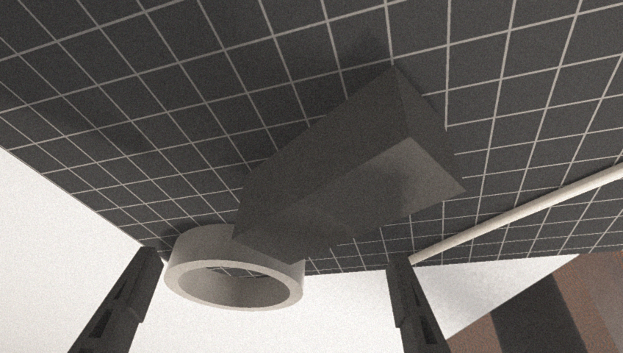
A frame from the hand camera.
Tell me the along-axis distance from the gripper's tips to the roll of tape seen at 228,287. roughly 5.2 centimetres
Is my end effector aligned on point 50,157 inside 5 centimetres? nope
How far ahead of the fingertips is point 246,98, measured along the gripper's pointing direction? roughly 4.2 centimetres
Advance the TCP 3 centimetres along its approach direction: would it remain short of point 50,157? yep
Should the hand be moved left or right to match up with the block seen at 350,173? right
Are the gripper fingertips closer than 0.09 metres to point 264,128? yep
